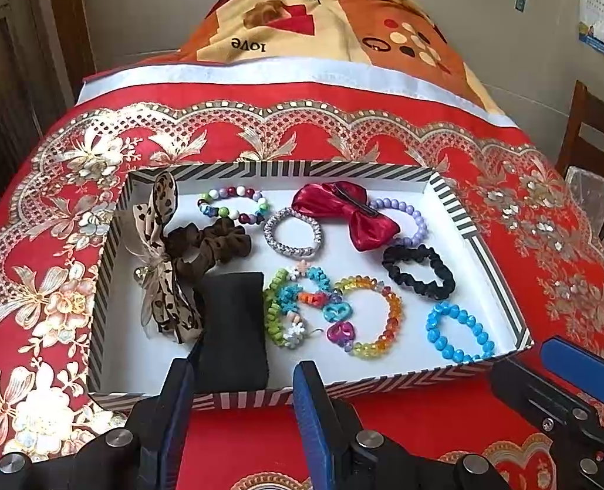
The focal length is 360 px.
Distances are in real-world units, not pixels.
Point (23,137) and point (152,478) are 71.0 cm apart.
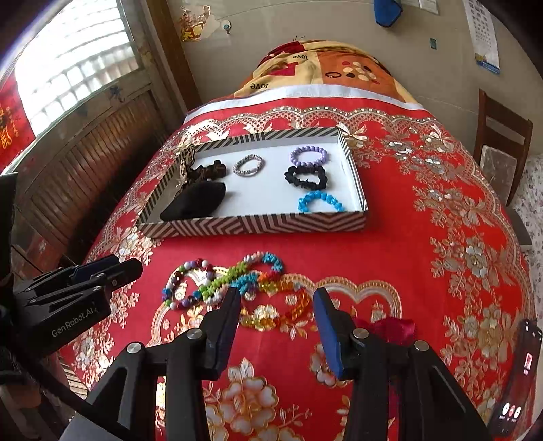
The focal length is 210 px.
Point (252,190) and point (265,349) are 23.2 cm apart.
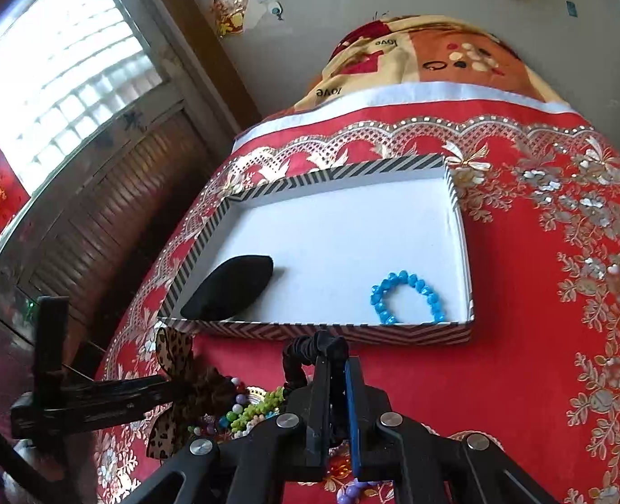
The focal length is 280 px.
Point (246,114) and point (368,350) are 88.6 cm apart.
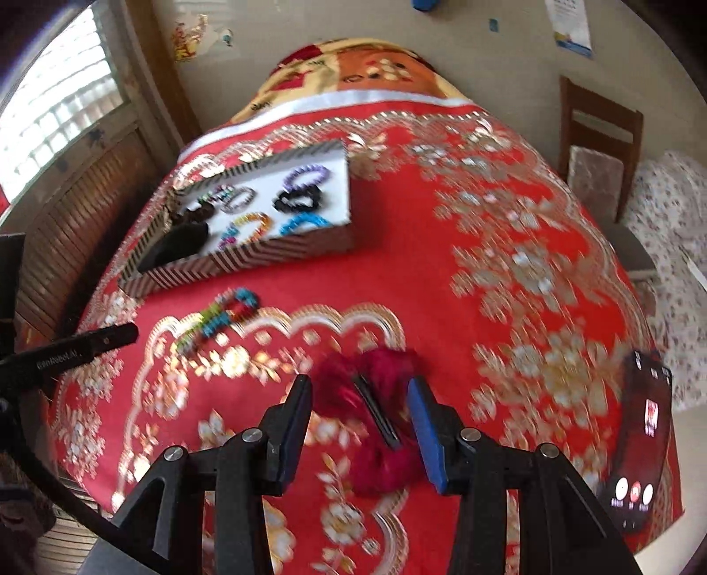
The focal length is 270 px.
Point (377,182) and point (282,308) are 21.4 cm apart.
